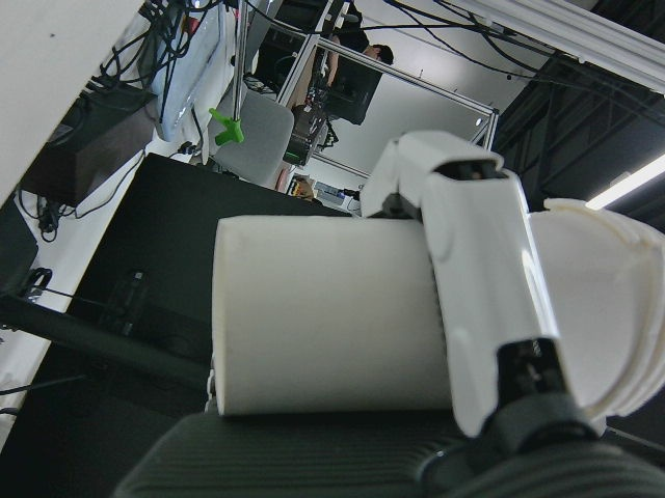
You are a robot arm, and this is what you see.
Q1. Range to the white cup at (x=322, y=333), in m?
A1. Close to 0.10 m.

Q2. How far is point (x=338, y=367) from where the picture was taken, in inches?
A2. Roughly 4 in.

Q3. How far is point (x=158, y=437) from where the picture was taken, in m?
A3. Looks like 0.58 m.

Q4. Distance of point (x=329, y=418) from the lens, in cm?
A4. 10 cm from the camera.

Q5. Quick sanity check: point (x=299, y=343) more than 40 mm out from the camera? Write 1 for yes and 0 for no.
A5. 1

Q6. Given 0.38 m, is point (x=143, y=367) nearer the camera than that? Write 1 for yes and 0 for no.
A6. 0

